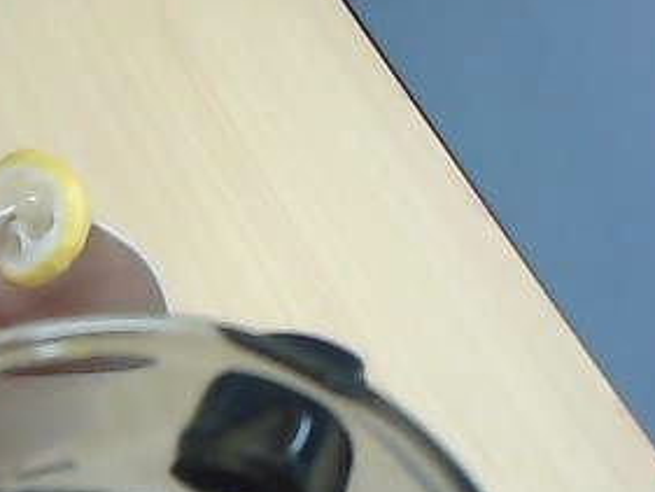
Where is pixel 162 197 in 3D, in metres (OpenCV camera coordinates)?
(-0.084, -0.025, 0.535)

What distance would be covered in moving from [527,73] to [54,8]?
1.424 meters

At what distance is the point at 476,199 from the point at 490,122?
1.316m

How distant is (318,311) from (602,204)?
1322 mm

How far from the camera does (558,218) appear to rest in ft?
6.076

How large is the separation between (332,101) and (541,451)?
0.844 feet

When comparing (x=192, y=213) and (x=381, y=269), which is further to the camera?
(x=381, y=269)

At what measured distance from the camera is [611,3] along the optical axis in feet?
5.819

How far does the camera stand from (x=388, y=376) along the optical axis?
1.755 ft

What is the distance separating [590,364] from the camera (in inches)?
25.12

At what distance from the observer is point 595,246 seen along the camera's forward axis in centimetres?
178.9

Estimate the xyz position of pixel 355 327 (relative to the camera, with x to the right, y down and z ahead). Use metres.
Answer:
(0.014, 0.042, 0.548)

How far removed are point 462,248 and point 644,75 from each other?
1184mm

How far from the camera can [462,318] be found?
0.602 meters

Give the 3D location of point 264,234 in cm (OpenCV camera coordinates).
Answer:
(-3.3, -0.6, 55.8)

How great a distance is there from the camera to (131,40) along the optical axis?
0.610 m

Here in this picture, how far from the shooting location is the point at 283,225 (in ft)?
1.880

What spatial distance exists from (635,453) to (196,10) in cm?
37.2

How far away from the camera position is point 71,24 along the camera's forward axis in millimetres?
590
